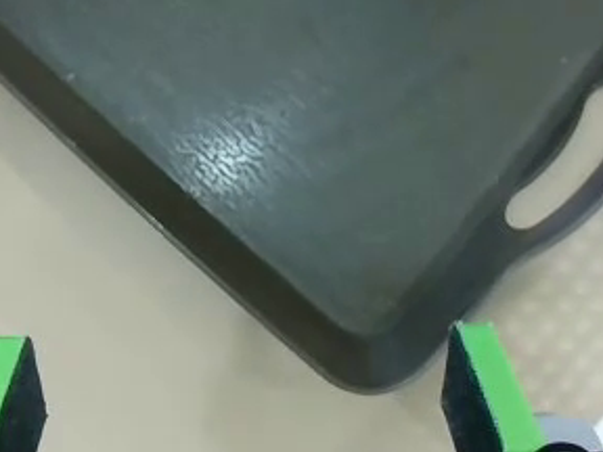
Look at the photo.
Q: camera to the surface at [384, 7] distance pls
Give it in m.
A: 0.341 m
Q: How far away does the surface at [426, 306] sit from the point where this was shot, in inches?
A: 13.2 in
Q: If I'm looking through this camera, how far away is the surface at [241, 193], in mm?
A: 340 mm
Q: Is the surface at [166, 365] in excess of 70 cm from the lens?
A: No
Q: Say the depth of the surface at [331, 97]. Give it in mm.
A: 341 mm
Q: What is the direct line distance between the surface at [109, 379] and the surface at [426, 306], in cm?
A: 14.8 cm
